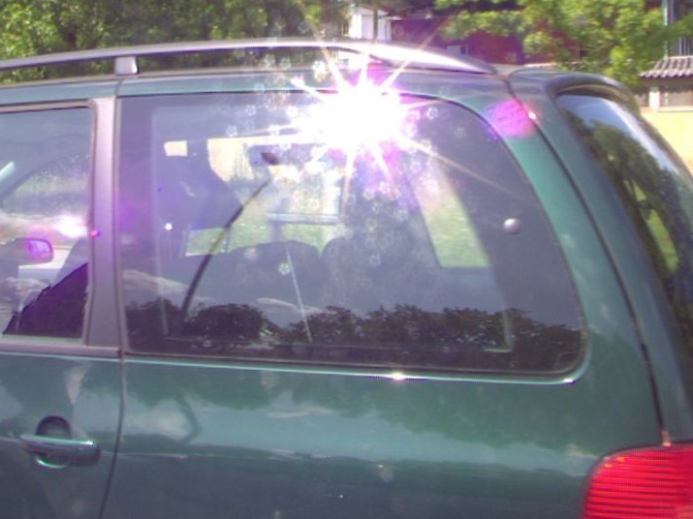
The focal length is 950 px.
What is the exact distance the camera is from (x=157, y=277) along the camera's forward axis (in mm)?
3194

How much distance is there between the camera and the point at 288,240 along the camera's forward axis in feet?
7.22

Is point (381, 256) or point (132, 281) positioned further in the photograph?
point (132, 281)

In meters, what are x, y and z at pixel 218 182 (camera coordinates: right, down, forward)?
(-0.25, -0.14, 1.85)

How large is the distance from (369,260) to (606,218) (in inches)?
42.6

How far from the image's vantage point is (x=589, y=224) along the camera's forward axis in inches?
62.6

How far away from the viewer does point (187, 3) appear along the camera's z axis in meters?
16.0

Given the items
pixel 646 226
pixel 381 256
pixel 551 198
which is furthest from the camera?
pixel 381 256

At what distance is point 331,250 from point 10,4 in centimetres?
1656

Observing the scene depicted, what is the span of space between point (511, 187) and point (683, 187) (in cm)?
27

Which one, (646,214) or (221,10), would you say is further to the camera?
(221,10)

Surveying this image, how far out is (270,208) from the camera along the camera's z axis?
2076 millimetres

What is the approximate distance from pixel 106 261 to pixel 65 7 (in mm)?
16897

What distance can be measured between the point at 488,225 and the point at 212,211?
0.55 m

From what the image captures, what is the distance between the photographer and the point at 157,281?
318cm

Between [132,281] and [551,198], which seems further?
[132,281]

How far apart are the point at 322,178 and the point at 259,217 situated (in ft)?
0.55

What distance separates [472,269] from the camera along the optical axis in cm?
322

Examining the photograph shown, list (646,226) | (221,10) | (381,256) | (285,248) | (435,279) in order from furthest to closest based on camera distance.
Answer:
(221,10) → (435,279) → (381,256) → (285,248) → (646,226)

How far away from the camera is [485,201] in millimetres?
1608

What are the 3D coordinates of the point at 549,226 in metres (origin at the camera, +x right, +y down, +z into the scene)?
(0.32, -0.06, 1.61)

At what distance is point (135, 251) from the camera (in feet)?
9.69

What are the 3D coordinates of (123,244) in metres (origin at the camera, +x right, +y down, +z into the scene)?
(-0.70, -0.04, 2.92)
